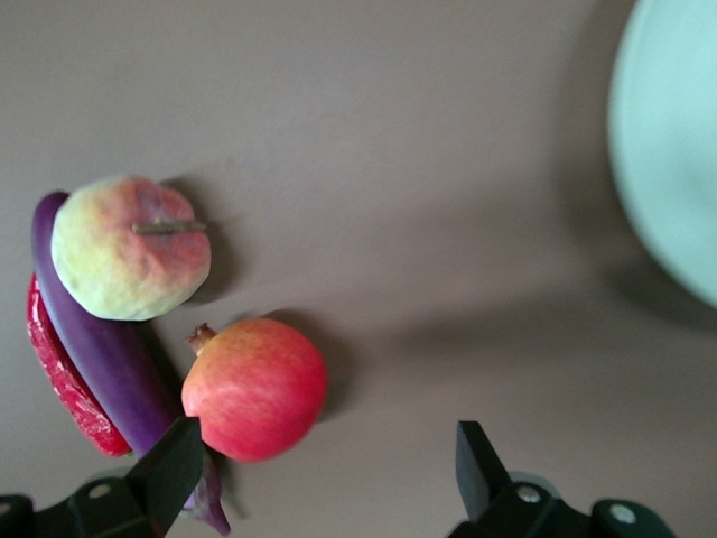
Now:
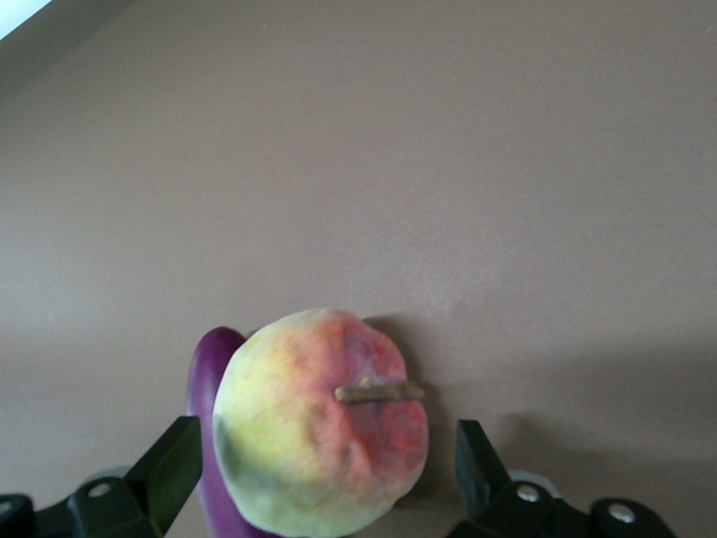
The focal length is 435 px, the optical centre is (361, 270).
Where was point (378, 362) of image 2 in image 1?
[167, 209]
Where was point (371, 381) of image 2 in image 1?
[162, 221]
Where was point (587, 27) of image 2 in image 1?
out of view
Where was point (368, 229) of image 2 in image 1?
[154, 112]
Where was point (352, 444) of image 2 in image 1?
[148, 256]
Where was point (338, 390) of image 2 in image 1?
[134, 226]
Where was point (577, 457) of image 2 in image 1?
[303, 253]
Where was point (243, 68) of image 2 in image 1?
out of view
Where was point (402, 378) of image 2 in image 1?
[190, 217]
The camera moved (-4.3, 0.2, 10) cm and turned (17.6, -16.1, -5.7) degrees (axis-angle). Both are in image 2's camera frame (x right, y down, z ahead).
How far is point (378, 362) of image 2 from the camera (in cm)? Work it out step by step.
Same point in image 1: (167, 209)
Lens distortion: small
Without the rotation = (167, 209) rotated by (-17.6, 16.1, 5.7) degrees = (301, 332)
Disparity in x = 301 - 378 = -77 px
Pixels from centre = 301 - 361 = -60 px
Depth = (focal length * move right - pixels from centre * move ahead) / disparity = (435 * (-4.3) - (-60) * 10) / (-77) = (-1870.5 - (-600)) / (-77) = -1270.5 / (-77) = 16.5 cm
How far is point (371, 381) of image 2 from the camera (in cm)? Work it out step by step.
Same point in image 1: (162, 221)
Lens distortion: small
Without the rotation = (162, 221) rotated by (-17.6, 16.1, 5.7) degrees = (295, 343)
Disparity in x = 295 - 371 = -76 px
Pixels from centre = 295 - 361 = -66 px
Depth = (focal length * move right - pixels from centre * move ahead) / disparity = (435 * (-4.3) - (-66) * 10) / (-76) = (-1870.5 - (-660)) / (-76) = -1210.5 / (-76) = 15.9 cm
